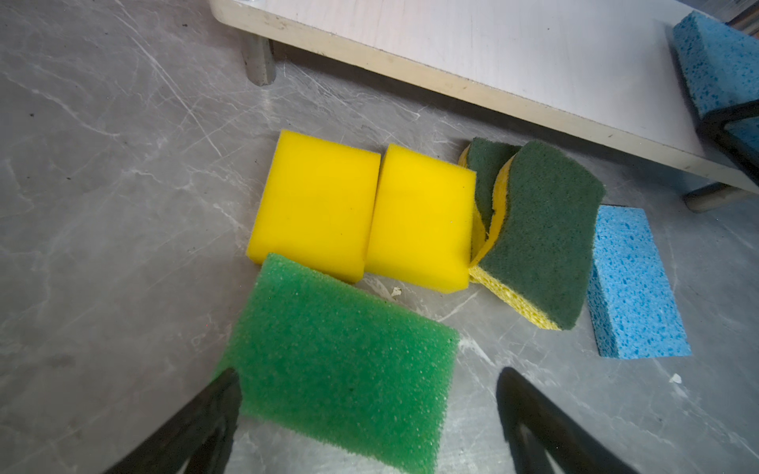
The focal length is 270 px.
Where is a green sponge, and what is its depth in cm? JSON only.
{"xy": [344, 364], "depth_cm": 13.3}
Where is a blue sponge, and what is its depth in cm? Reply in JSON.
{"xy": [639, 330], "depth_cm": 21.2}
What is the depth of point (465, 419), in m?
0.177
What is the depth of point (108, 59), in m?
0.199
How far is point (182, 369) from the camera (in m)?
0.153
